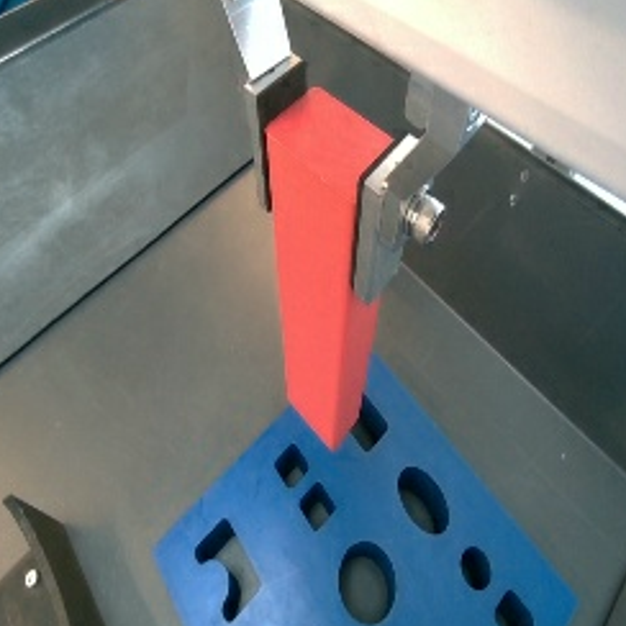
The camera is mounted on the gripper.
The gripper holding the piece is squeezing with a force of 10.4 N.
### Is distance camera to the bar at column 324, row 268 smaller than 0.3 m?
yes

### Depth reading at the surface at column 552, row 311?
0.363 m, roughly.

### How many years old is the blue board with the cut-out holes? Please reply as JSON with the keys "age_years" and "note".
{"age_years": null, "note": "The board's age can't be told from the photo."}

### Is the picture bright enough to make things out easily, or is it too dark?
Bright enough

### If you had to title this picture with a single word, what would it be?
Gripped

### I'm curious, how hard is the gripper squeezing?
10.4 N

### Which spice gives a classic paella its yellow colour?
Saffron

